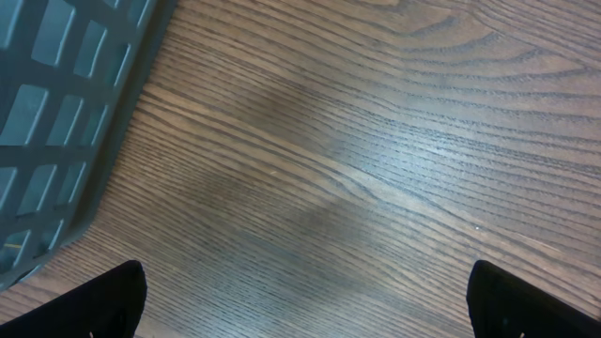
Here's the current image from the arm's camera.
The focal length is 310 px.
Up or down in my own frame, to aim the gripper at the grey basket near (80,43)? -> up
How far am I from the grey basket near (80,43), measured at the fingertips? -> approx 14 cm
